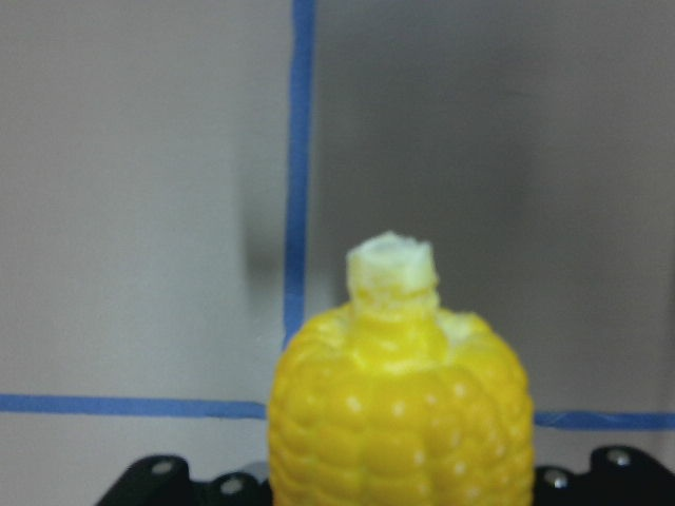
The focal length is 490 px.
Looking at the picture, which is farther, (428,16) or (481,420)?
(428,16)

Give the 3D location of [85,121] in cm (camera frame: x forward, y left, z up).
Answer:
(22.4, 11.7, 6.1)

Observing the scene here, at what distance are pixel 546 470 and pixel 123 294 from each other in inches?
7.90

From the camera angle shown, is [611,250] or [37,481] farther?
[37,481]

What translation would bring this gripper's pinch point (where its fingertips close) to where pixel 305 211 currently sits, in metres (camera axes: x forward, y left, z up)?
(0.071, 0.029, 0.078)

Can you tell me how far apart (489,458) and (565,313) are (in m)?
0.163

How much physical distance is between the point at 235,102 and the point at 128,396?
0.155 m

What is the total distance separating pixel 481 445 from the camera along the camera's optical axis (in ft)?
0.325

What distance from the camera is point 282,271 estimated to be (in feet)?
0.774

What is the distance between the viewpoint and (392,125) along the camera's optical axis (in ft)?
0.734

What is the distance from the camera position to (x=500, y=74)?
220mm

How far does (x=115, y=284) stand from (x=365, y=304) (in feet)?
0.550

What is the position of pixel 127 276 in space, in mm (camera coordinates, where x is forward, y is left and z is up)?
(236, 103, -11)

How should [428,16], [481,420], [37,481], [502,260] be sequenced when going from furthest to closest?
[37,481] > [502,260] > [428,16] > [481,420]

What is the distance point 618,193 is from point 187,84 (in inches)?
8.10

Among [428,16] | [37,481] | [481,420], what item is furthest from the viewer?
[37,481]

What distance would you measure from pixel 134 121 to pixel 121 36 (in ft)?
0.121

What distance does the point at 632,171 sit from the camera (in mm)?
228

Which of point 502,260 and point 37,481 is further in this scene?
point 37,481

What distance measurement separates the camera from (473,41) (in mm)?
217

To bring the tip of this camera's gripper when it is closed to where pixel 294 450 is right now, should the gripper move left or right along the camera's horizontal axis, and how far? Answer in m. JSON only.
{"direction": "left", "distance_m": 0.022}

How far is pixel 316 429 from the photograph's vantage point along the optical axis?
10.2 centimetres

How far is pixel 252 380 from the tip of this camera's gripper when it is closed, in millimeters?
100

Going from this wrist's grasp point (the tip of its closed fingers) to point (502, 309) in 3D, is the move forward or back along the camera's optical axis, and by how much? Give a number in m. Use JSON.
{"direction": "forward", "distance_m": 0.080}

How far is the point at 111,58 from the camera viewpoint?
0.219 m

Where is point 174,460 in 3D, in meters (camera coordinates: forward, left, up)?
(0.114, 0.039, -0.048)

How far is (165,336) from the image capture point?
0.790 ft
